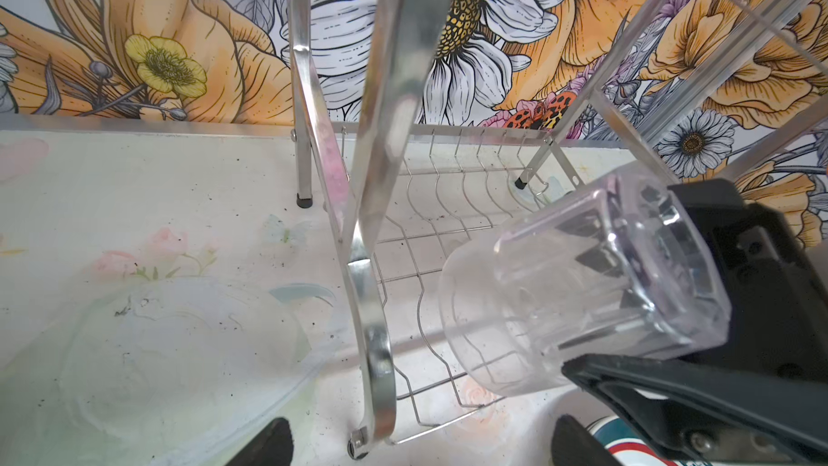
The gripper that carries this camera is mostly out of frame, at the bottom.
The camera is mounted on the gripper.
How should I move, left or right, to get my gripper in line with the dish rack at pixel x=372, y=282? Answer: Relative to my fingers, the dish rack at pixel x=372, y=282 is on my left.
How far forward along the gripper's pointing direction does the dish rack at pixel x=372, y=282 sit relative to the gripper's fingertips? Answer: The forward offset of the dish rack at pixel x=372, y=282 from the gripper's fingertips along the gripper's axis is 5.7cm.
